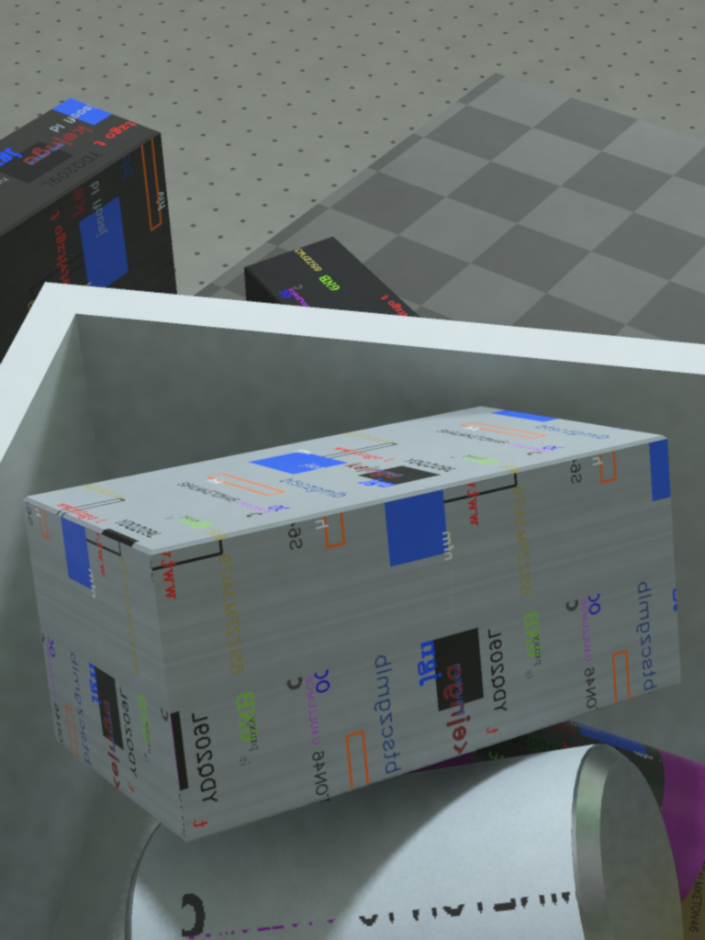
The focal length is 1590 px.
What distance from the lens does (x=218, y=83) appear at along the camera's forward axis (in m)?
2.33

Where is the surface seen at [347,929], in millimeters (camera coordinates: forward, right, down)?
(356, -1, 103)

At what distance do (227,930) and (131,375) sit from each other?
16.7 centimetres

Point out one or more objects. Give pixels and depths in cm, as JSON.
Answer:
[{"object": "box", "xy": [351, 607], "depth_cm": 33.6}]

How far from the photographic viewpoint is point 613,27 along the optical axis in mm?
2443

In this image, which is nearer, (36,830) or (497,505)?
(497,505)

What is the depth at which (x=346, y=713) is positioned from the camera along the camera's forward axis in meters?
0.34

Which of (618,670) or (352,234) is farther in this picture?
(352,234)

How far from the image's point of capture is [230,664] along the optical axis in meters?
0.32

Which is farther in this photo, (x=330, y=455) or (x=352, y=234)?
(x=352, y=234)

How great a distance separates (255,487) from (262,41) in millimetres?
2164

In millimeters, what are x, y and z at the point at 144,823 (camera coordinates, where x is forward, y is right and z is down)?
(521, -68, 116)

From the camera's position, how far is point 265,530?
12.72 inches

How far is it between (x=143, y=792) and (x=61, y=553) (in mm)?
57

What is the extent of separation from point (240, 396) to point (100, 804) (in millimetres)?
157

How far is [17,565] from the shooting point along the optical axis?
42.4cm

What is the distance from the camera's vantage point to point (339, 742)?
0.34m

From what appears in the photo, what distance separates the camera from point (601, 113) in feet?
2.85
